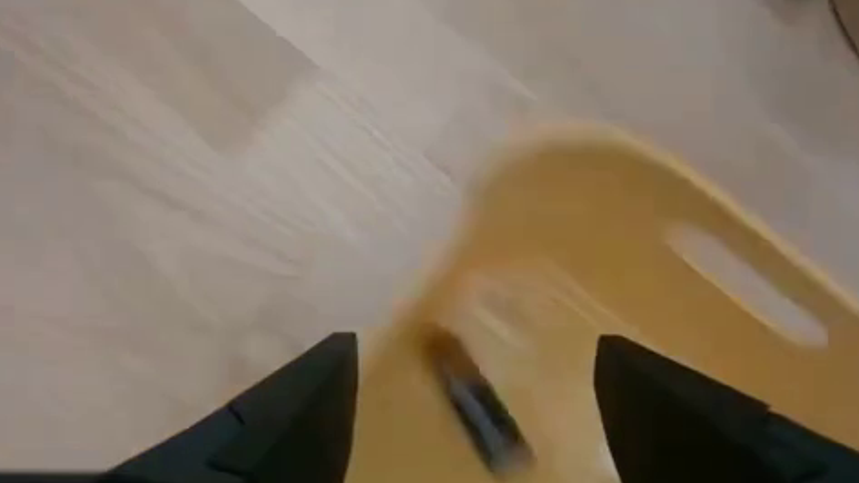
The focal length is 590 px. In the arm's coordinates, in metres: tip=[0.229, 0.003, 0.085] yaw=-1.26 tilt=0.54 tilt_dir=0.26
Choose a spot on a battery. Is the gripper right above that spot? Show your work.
Battery: pixel (476, 411)
Spot straight below the gripper: (446, 351)
Error right in the picture ≈ 0.010 m
Error up in the picture ≈ -0.020 m
Picture right, in the arm's axes = (cos(yaw), sin(yaw)) = (cos(-1.26), sin(-1.26)) = (0.306, -0.952)
Picture up, in the arm's axes = (-sin(yaw), cos(yaw)) = (0.952, 0.306)
Move = error right × picture right + error up × picture up = 0.010 × (0.306, -0.952) + (-0.020) × (0.952, 0.306) = (-0.016, -0.016) m
New position = tip + move = (0.229, 0.003) + (-0.016, -0.016) = (0.213, -0.013) m
Distance to move = √((-0.016)² + (-0.016)²) = 0.023 m
Lined up (within 0.02 m)? 0.023 ≥ 0.02, so no
